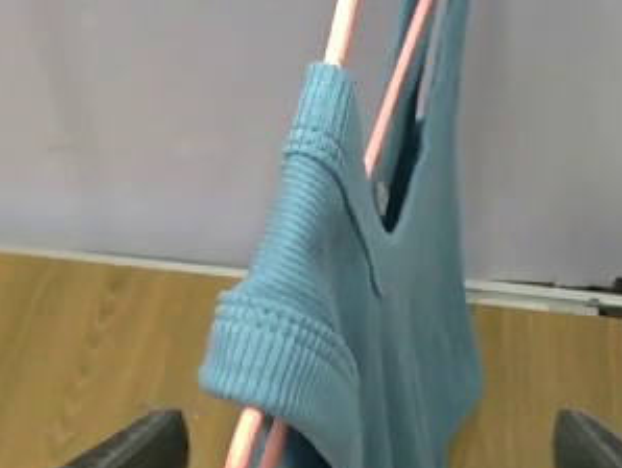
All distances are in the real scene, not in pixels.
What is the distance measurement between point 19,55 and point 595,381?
47.3 centimetres

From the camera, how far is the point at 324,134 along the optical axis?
17.0cm

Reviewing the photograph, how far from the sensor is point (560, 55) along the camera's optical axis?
524 millimetres

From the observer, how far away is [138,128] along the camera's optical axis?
63.6 cm

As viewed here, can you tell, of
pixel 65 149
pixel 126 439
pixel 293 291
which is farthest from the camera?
pixel 65 149

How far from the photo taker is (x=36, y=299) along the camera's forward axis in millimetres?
668

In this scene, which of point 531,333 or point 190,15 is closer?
point 190,15

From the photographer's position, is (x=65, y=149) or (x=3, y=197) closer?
(x=65, y=149)

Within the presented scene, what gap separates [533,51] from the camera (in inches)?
20.66

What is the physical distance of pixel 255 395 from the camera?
151 millimetres

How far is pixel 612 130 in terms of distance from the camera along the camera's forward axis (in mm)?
562

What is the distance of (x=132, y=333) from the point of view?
2.105 feet

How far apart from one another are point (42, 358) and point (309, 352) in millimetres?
518

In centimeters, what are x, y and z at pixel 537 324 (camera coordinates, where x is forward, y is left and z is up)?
(62.5, -17.8, -7.1)

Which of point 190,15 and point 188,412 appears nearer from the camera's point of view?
point 190,15

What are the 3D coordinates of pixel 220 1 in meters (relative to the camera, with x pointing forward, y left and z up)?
(0.538, 0.055, 0.144)

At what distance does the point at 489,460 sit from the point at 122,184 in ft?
1.198

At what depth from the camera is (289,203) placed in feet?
0.545

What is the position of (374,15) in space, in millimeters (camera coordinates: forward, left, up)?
(527, -41, 135)

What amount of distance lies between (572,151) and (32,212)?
0.453 m

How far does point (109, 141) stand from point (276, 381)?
1.731ft

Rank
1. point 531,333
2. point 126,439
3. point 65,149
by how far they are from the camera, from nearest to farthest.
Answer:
point 126,439
point 531,333
point 65,149

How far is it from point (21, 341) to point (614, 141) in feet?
1.525
